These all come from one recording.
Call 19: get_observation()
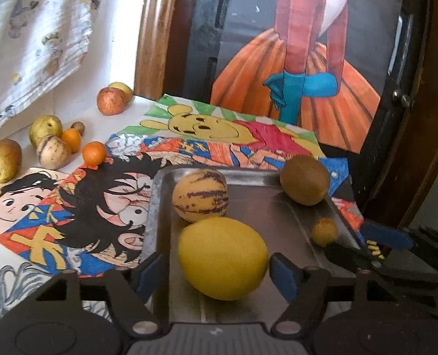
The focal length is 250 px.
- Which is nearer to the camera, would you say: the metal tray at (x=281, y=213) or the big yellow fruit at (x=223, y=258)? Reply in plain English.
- Of the metal tray at (x=281, y=213) and the big yellow fruit at (x=223, y=258), the shallower in depth is the big yellow fruit.
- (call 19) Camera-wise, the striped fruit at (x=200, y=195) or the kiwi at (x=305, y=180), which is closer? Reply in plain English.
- Between the striped fruit at (x=200, y=195) and the kiwi at (x=305, y=180), the one more in the foreground is the striped fruit.
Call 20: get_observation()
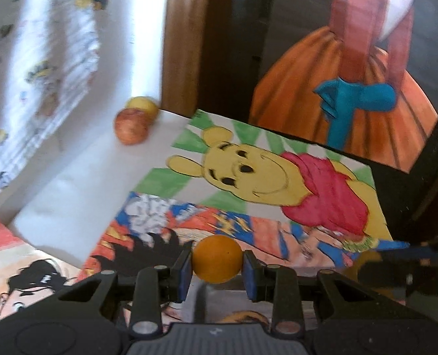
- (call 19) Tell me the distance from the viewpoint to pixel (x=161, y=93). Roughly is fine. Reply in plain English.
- The camera is separated from pixel (x=161, y=93) by 57 centimetres.
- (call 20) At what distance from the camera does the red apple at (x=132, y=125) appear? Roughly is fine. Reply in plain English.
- From the lens, the red apple at (x=132, y=125) is about 37 centimetres away.
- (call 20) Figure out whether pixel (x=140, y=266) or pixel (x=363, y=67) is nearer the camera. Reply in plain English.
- Looking at pixel (x=363, y=67) and pixel (x=140, y=266), what sits nearer the lens is pixel (x=140, y=266).
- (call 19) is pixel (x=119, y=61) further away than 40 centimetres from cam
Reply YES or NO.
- YES
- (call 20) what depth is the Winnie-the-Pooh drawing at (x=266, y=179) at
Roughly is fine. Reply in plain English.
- The Winnie-the-Pooh drawing at (x=266, y=179) has a depth from the camera of 37 centimetres.
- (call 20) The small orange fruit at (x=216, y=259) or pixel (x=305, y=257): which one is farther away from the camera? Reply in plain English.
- Of the small orange fruit at (x=216, y=259) and pixel (x=305, y=257), the camera is farther from pixel (x=305, y=257).
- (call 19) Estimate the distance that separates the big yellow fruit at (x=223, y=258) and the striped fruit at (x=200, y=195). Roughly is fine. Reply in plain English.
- A string stretched from the big yellow fruit at (x=223, y=258) to the striped fruit at (x=200, y=195) would measure 8 centimetres.
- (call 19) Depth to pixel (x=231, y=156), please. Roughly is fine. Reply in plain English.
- Pixel (x=231, y=156) sits 34 centimetres from the camera.
